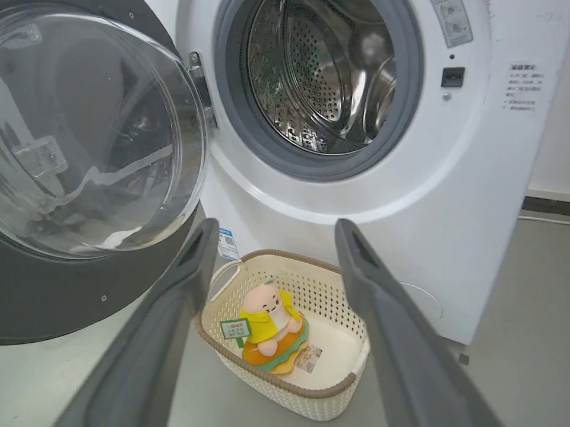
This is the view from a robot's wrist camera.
**From the camera's point of view, which is nearer: the point at (393, 123) or the point at (455, 281)? Tell me briefly.**
I'd say the point at (393, 123).

**checking depth order, the point at (413, 193) or the point at (559, 163) nearer the camera? Tell me briefly.**
It's the point at (413, 193).

**What's the distance to the point at (504, 342) from the camera position? Tell me briefly.**
Looks like 55.9 centimetres.

**In this picture, how far from the camera is the point at (24, 367)? Tell me briefly.**
Approximately 64.4 centimetres.

**Less than 49 centimetres between the lens and the point at (495, 205)? Reply YES or NO.**
YES

**For the log: distance between the point at (393, 123) and the point at (504, 342)? Tell me briefly.**
Straight line: 48.0 centimetres.

